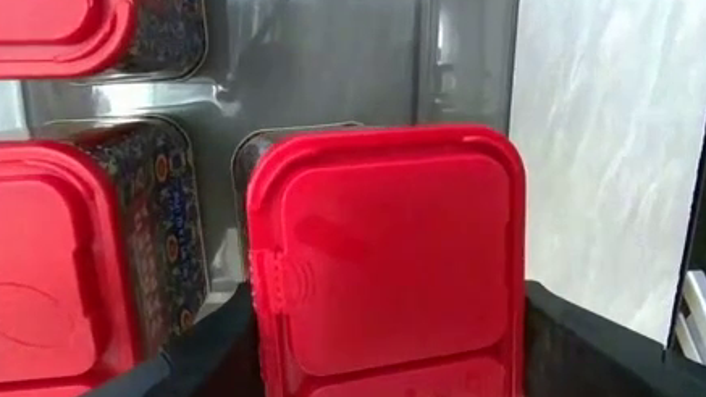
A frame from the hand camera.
**Tell me how far it is between the surface at (199, 389) and the surface at (490, 118). I need it in metres. Number only.**
0.144

**the surface at (472, 289) further than 0.21 m from cam**
Nope.

**So how far is the surface at (575, 278) from the surface at (559, 157)? I need it in metres. Number only.**
0.048

**Check whether the distance from the camera to the surface at (487, 165) is below 0.05 m.**
Nope.

**What's the distance between the surface at (472, 289) and the surface at (86, 302)? I need it in metres. Number only.**
0.064

**From the camera, how far is the surface at (575, 278)? I need it in metres. Number only.**
0.200

